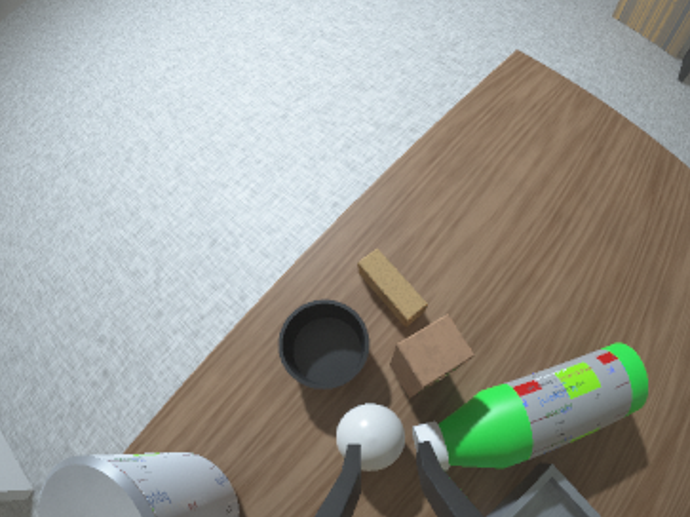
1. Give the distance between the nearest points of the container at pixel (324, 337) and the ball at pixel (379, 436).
15 millimeters
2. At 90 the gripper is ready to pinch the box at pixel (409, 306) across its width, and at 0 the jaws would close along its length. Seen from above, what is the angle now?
52 degrees
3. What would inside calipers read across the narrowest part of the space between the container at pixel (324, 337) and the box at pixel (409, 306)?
23 millimeters
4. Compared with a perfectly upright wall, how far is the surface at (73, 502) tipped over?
90 degrees
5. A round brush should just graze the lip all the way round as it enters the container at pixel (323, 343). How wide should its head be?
50 millimeters
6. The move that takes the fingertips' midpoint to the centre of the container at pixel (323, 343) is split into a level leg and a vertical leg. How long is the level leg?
73 millimeters
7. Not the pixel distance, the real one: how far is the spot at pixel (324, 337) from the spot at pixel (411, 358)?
85 millimeters
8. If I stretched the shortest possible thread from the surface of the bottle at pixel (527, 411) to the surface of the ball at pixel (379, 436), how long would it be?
5 millimeters
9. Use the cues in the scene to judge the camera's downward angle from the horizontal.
66 degrees
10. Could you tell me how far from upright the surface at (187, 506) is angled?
0 degrees
